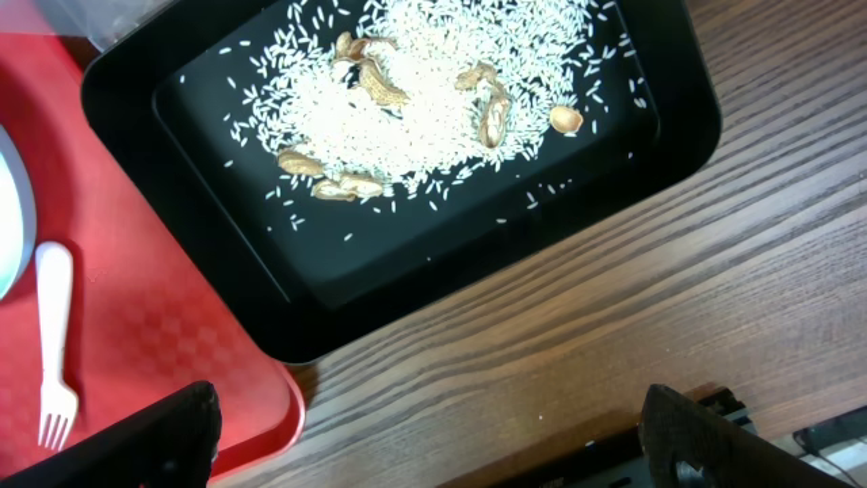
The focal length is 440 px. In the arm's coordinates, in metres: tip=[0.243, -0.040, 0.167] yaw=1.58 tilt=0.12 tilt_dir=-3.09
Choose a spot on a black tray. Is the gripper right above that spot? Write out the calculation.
Black tray: at (314, 289)
Spot straight below the gripper: (432, 211)
Gap right in the picture ≈ -0.075 m
Gap up in the picture ≈ -0.052 m
Picture right, in the arm's axes = (cos(yaw), sin(yaw)) = (cos(1.58), sin(1.58)) = (-0.009, 1.000)
Picture up, in the arm's axes = (-sin(yaw), cos(yaw)) = (-1.000, -0.009)
Move = gap right × picture right + gap up × picture up = -0.075 × (-0.009, 1.000) + (-0.052) × (-1.000, -0.009) = (0.053, -0.075) m
New position = tip + move = (0.243, -0.040) + (0.053, -0.075) = (0.296, -0.115) m
Length of the move = √(0.053² + (-0.075)²) = 0.092 m
Lined up (within 0.02 m)? 0.092 ≥ 0.02, so no
